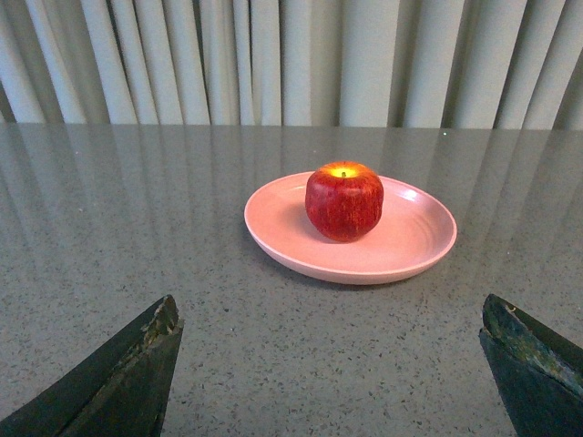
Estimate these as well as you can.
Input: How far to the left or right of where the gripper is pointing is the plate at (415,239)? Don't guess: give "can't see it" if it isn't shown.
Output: 10.9 centimeters to the right
